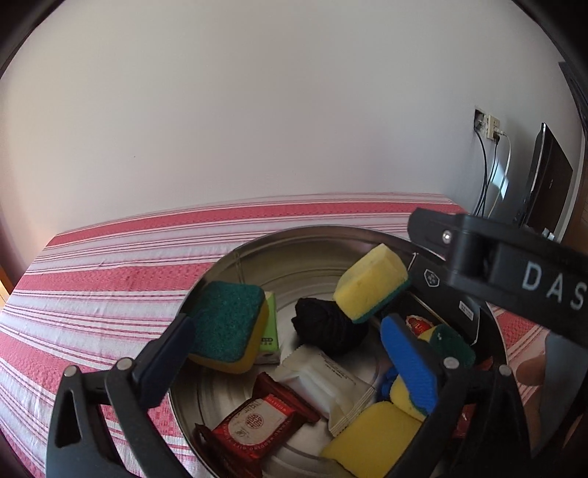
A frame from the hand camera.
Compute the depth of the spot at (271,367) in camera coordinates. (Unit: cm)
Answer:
17.2 cm.
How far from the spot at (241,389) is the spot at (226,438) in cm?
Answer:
I get 5.5 cm.
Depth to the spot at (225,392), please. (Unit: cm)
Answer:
It's 14.9 cm away.
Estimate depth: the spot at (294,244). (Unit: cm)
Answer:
Somewhere near 23.2 cm.
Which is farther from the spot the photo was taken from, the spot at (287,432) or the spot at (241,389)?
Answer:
That's the spot at (241,389).
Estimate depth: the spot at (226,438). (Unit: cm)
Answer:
Depth: 9.9 cm.
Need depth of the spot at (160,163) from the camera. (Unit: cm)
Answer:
Its depth is about 37.8 cm.
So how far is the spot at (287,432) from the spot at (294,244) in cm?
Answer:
Approximately 17.4 cm.
